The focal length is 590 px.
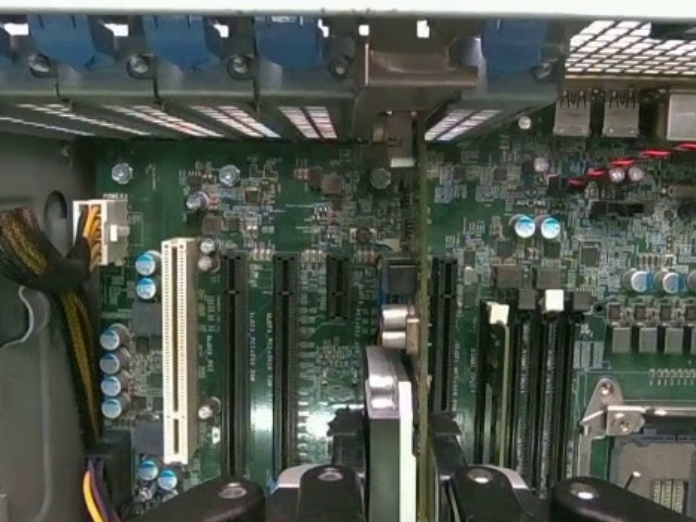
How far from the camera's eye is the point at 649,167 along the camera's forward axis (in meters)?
0.225

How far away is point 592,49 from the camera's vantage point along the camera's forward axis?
0.505ft

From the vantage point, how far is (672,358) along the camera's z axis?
0.234 meters

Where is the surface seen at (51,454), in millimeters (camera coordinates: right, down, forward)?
(-108, 70, 217)

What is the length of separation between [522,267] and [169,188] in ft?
0.466

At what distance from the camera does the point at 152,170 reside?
22.9 centimetres

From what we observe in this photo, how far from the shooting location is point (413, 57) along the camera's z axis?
0.368 feet

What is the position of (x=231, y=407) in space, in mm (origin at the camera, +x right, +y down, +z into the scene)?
(-46, 58, 238)

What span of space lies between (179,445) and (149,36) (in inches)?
6.64

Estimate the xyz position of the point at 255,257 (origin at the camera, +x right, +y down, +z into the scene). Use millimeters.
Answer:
(-36, -2, 232)

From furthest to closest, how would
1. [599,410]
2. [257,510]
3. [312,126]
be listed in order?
[599,410] → [312,126] → [257,510]

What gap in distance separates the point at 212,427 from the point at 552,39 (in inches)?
7.62

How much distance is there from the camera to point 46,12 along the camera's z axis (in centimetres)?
7.8

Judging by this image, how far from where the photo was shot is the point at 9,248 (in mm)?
164

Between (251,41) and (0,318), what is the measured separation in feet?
0.421

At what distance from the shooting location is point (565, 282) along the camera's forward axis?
0.231 meters

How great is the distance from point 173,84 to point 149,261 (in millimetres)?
118

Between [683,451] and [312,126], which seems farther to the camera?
[683,451]

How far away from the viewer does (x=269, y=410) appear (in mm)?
239

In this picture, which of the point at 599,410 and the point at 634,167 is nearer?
the point at 634,167

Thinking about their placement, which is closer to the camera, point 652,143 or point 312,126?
point 312,126

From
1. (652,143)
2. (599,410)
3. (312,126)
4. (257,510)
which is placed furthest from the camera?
(599,410)

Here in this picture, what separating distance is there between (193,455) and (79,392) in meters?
0.051
